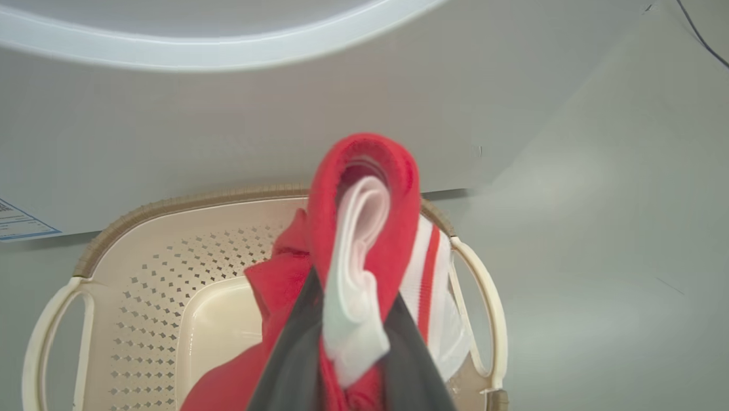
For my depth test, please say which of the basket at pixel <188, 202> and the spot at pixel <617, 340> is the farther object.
the spot at pixel <617, 340>
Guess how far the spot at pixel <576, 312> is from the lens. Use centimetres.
38.2 cm
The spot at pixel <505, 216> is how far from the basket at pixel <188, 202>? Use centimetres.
37.2 cm
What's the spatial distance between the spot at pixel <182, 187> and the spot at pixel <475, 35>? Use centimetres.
24.7 cm
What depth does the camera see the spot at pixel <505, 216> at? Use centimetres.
43.0 cm
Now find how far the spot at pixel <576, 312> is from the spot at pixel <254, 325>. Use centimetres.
36.2 cm
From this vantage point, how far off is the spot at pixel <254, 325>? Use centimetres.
30.7 cm
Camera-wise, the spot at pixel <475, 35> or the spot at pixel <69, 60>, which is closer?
the spot at pixel <69, 60>
